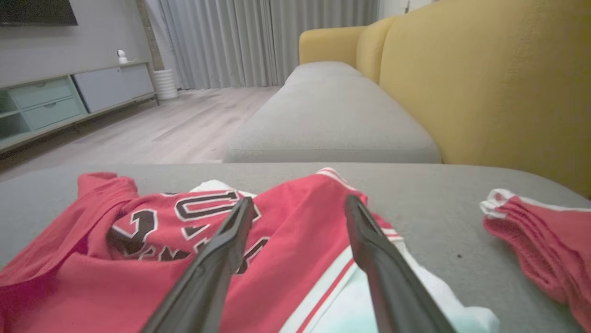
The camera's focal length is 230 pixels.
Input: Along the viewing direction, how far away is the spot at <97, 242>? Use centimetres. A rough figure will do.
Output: 19 centimeters
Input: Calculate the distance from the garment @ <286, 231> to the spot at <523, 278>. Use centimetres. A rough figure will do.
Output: 20 centimeters
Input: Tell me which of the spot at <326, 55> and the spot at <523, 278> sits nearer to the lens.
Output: the spot at <523, 278>
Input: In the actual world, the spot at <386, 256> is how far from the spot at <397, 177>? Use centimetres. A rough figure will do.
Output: 29 centimeters
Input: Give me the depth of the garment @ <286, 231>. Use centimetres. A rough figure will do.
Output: 18 centimeters
